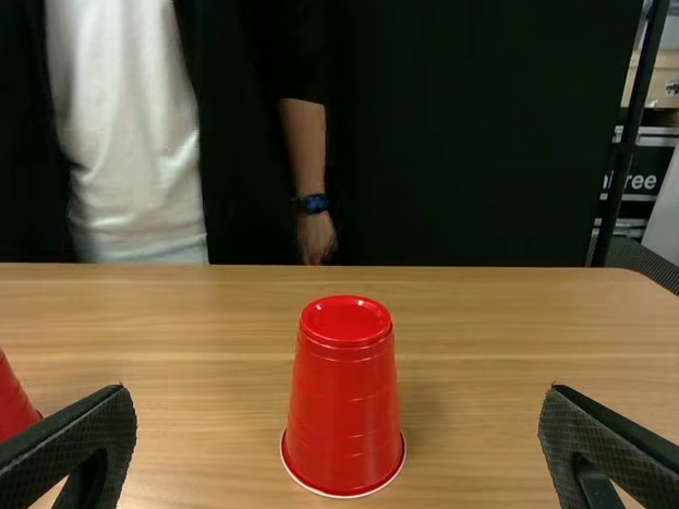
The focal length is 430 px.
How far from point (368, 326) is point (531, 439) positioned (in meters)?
0.174

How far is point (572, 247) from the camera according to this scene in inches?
34.84

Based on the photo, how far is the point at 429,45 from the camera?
73.6cm

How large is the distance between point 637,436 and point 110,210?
2.370 feet

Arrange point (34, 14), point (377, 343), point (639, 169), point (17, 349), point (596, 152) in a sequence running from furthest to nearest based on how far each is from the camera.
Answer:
point (639, 169) > point (596, 152) > point (34, 14) > point (17, 349) > point (377, 343)

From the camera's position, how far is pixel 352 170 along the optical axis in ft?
2.628

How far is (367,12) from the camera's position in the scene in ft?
2.344

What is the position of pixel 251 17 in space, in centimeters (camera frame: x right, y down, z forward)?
(-12.9, -34.6, 61.1)

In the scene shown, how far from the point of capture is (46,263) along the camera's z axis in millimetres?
685

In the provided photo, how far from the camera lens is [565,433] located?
85 mm

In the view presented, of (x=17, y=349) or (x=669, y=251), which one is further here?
(x=669, y=251)

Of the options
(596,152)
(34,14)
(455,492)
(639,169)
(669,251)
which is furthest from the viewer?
(639,169)

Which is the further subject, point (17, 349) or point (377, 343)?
point (17, 349)

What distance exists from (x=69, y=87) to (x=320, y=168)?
0.383 metres

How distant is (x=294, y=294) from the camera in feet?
1.826

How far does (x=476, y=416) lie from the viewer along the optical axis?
1.164 feet

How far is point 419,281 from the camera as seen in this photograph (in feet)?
1.960

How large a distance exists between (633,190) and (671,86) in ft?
1.668

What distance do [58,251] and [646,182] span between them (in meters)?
2.505

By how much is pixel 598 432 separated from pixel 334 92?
74.9 cm

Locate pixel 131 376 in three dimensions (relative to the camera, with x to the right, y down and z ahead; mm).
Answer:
(-198, 116, 397)

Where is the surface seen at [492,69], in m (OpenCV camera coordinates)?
(0.272, -0.332, 0.753)

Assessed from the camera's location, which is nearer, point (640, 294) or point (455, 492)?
point (455, 492)
